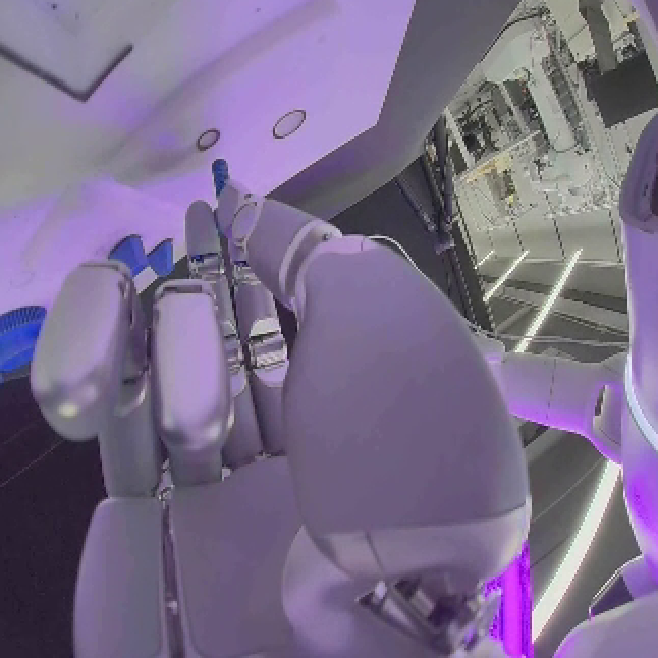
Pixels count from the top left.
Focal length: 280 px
the point at (180, 121) depth value = 9 cm
estimated depth of the point at (367, 3) = 9 cm
farther from lens, the point at (182, 25) or the point at (502, 153) = the point at (502, 153)
the point at (392, 117) depth value = 24 cm
range to the point at (119, 47) = 4 cm
distance camera to the point at (396, 241) = 69 cm
